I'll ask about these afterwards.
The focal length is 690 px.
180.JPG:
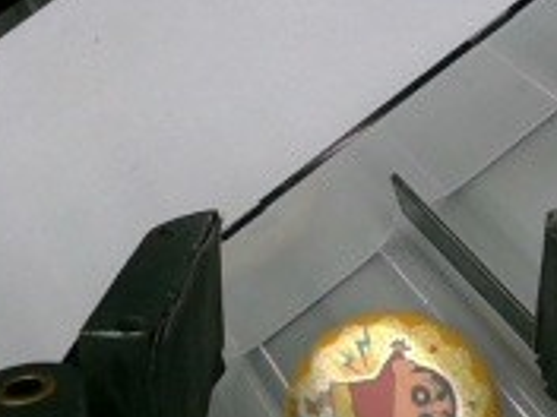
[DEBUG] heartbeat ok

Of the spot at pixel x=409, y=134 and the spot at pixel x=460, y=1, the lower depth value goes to the spot at pixel x=409, y=134.
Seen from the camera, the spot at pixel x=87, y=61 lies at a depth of 0.239 m.
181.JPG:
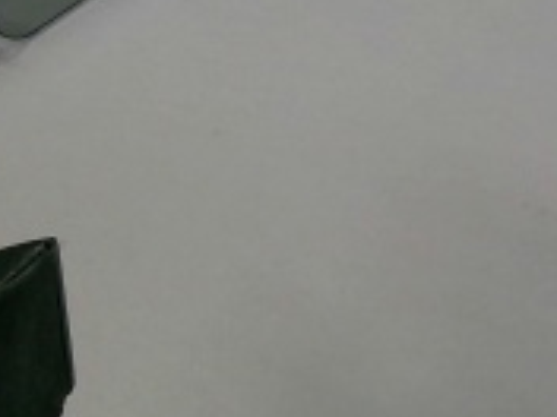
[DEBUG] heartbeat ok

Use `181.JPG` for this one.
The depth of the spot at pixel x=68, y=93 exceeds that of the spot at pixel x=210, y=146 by 0.040 m.
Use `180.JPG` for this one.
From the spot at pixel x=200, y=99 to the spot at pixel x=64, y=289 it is 0.069 m.
